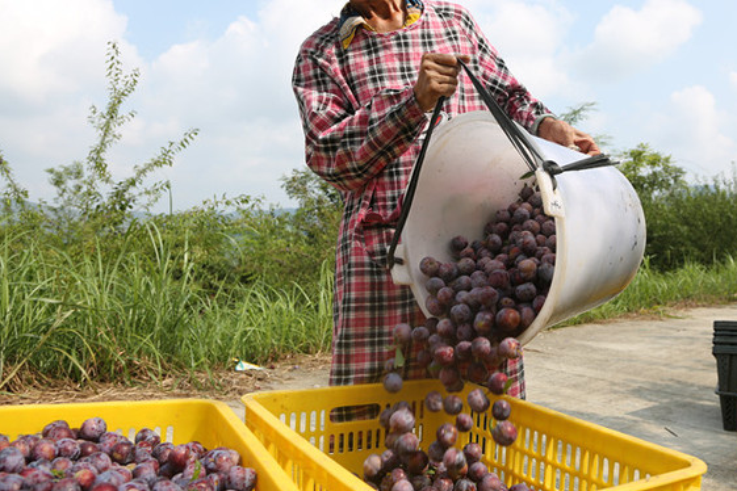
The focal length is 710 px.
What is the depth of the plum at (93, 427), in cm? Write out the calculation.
Opposite edges: (78, 429), (107, 429)
Actual size ~ 4.7 cm
Size in pixels = 107 - 78 = 29 px
Depth = focal length * actual size / size in pixels = 710 * 4.7 / 29 = 115.1 cm
